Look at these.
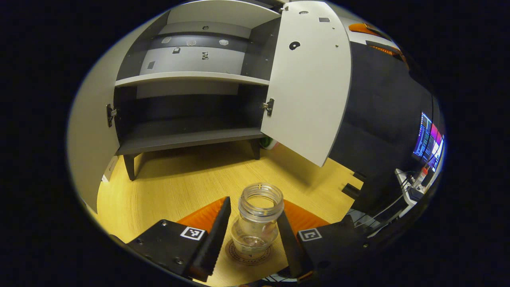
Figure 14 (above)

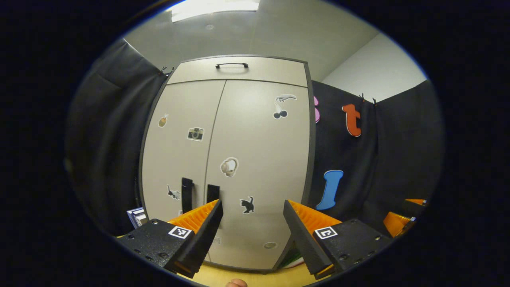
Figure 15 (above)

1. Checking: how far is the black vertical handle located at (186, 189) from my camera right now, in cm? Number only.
25.9
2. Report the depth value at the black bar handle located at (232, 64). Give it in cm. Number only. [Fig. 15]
33.6
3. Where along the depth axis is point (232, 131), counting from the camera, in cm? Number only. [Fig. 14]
39.5
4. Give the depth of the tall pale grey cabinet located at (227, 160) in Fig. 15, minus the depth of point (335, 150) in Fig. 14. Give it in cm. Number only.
-75.5
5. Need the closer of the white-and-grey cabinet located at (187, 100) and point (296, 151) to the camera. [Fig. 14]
point (296, 151)
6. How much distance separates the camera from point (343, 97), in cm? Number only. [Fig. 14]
19.9
